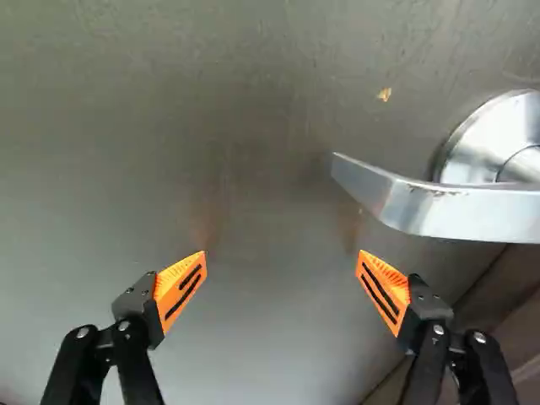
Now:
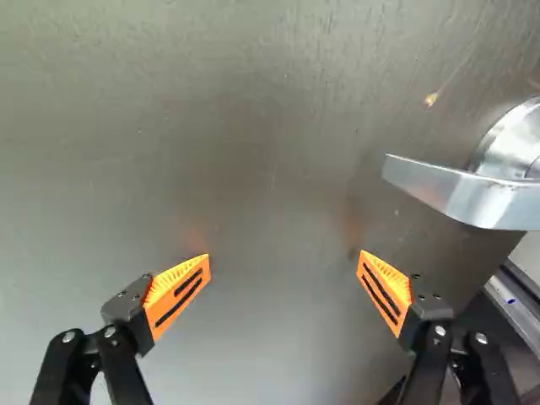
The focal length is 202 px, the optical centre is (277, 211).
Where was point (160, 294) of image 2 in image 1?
moved
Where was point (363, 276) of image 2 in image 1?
moved
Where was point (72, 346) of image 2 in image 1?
on the gripper
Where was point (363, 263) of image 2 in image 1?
moved
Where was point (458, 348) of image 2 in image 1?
on the gripper
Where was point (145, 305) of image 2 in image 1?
moved
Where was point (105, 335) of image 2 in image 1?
on the gripper
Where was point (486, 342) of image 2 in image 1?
on the gripper
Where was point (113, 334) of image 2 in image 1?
on the gripper
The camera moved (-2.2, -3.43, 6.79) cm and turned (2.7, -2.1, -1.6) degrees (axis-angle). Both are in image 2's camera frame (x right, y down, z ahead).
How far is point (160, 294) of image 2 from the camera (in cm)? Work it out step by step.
Match in image 1: it moved, so can't triangulate
Depth ≈ 12.0 cm
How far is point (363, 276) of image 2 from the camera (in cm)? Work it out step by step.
Match in image 1: it moved, so can't triangulate
Depth ≈ 17.5 cm
